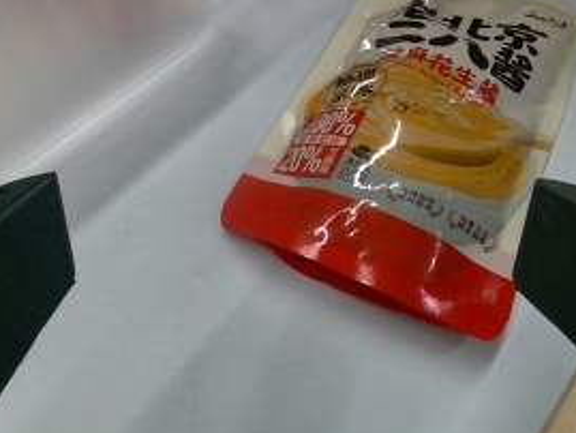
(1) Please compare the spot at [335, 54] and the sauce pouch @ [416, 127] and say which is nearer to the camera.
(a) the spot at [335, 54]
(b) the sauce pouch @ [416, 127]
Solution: b
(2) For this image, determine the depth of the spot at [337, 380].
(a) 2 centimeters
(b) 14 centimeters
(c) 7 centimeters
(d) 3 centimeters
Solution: b
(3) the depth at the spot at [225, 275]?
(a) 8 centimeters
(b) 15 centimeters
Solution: b
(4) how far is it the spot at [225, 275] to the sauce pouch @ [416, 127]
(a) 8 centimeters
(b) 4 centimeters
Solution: a
